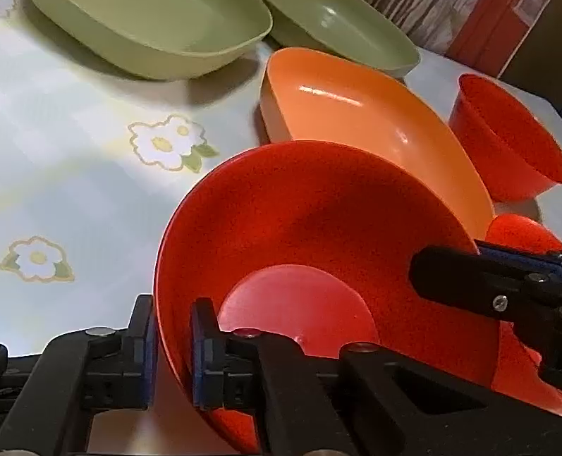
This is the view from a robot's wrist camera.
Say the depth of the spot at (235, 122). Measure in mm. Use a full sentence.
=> Relative to the camera, the spot at (235, 122) sits at a depth of 288 mm.
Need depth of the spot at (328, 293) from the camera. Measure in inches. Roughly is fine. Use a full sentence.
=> Along the camera's viewing axis, the spot at (328, 293) is 8 in out.
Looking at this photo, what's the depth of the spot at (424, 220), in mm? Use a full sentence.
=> Relative to the camera, the spot at (424, 220) sits at a depth of 191 mm.
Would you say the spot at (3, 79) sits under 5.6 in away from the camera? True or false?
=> False
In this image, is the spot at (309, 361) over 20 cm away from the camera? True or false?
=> False
